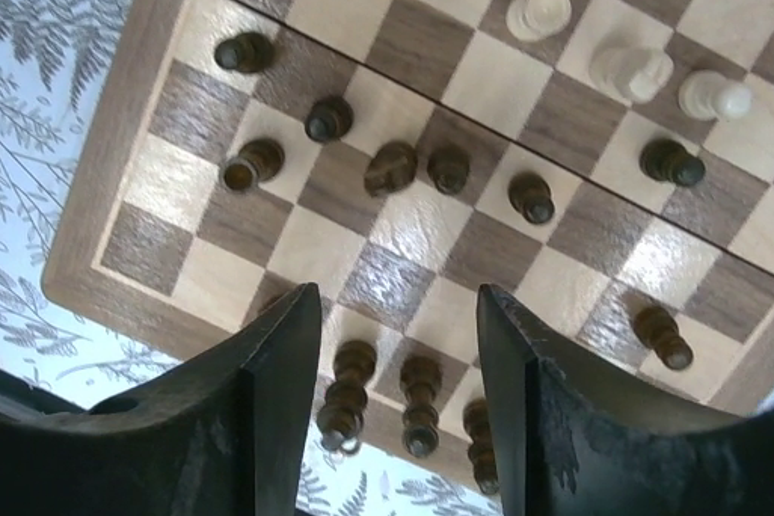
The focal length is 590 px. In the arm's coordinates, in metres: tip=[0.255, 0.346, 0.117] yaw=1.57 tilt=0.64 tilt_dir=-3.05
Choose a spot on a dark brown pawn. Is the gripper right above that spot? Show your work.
Dark brown pawn: pixel (655, 328)
Spot straight below the gripper: (411, 228)
Offset right in the image ≈ 0.093 m
Offset up in the image ≈ -0.038 m
Image right, in the arm's axes = (cos(yaw), sin(yaw)) = (cos(1.57), sin(1.57)) = (0.001, 1.000)
Image up, in the arm's axes = (-sin(yaw), cos(yaw)) = (-1.000, 0.001)
Move = offset right × image right + offset up × image up = 0.093 × (0.001, 1.000) + (-0.038) × (-1.000, 0.001) = (0.038, 0.093) m
New position = tip + move = (0.255, 0.346) + (0.038, 0.093) = (0.293, 0.439) m
Distance to move = √(0.038² + 0.093²) = 0.100 m
Lined up (within 0.02 m)? 0.100 ≥ 0.02, so no
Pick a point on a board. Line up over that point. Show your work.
Board: pixel (169, 257)
Spot straight below the gripper: (411, 228)
Offset right in the image ≈ -0.097 m
Offset up in the image ≈ -0.012 m
Image right, in the arm's axes = (cos(yaw), sin(yaw)) = (cos(1.57), sin(1.57)) = (0.001, 1.000)
Image up, in the arm's axes = (-sin(yaw), cos(yaw)) = (-1.000, 0.001)
Move = offset right × image right + offset up × image up = -0.097 × (0.001, 1.000) + (-0.012) × (-1.000, 0.001) = (0.012, -0.097) m
New position = tip + move = (0.255, 0.346) + (0.012, -0.097) = (0.267, 0.249) m
Distance to move = √(0.012² + (-0.097)²) = 0.098 m
Lined up before moving (within 0.02 m)? 0.098 ≥ 0.02, so no
